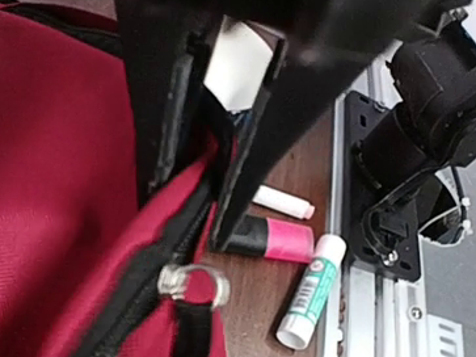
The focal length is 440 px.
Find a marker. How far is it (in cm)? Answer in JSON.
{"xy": [265, 238], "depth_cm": 27.7}
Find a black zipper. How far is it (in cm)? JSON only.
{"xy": [134, 301], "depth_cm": 9.7}
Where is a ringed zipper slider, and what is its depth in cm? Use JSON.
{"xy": [172, 284], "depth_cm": 10.3}
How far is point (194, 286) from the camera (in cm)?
10.2
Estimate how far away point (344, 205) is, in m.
0.34
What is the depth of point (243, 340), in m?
0.25
